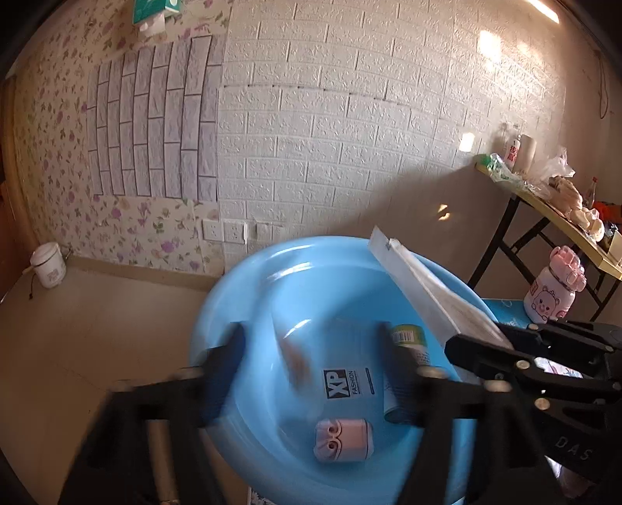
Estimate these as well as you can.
[INFO] pixel (420, 115) depth from viewpoint (inches): 23.1
[INFO] direct distance pixel (352, 440)–pixel (338, 329) (inches): 5.4
[INFO] 3D dist pixel (355, 245) to pixel (490, 229) (inches): 36.4
[INFO] farther item, pixel (352, 440) vs pixel (338, 329): pixel (338, 329)
[INFO] direct distance pixel (127, 184)–pixel (420, 115) (inches): 43.0
